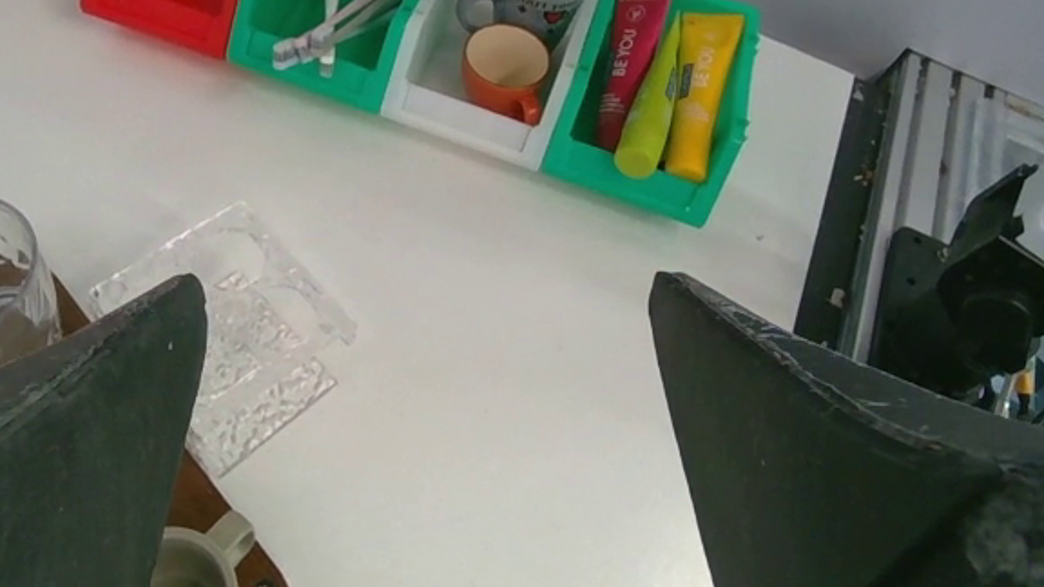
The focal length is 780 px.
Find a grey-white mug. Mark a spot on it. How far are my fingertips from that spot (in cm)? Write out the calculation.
Where the fingertips would meet: pixel (429, 289), depth: about 14.9 cm
Grey-white mug: pixel (526, 13), depth: about 57.9 cm
Ahead = object depth - fingertip depth = 57.9 - 14.9 = 43.0 cm
Right of the fingertips: about 6.8 cm
Down from the fingertips: about -15.3 cm
Straight-line distance = sqrt(ahead^2 + right^2 + down^2) = sqrt(43.0^2 + 6.8^2 + (-15.3)^2) = 46.1 cm
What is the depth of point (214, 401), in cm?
45.7
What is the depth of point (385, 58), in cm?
55.0
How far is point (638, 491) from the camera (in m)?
0.460
